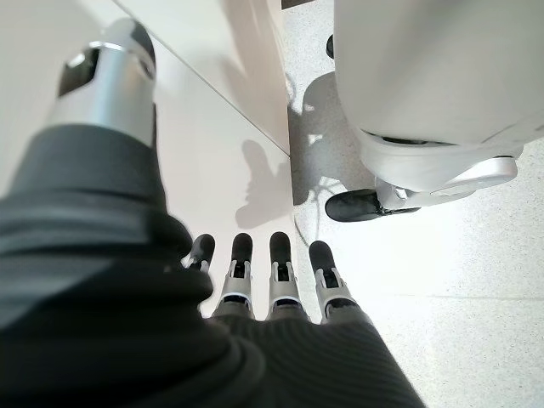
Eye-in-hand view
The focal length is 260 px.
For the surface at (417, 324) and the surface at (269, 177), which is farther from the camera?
the surface at (417, 324)
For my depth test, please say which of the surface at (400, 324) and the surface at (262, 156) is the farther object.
the surface at (400, 324)
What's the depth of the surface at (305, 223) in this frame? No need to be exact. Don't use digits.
fifty-eight centimetres
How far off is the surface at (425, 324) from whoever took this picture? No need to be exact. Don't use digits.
fifty centimetres
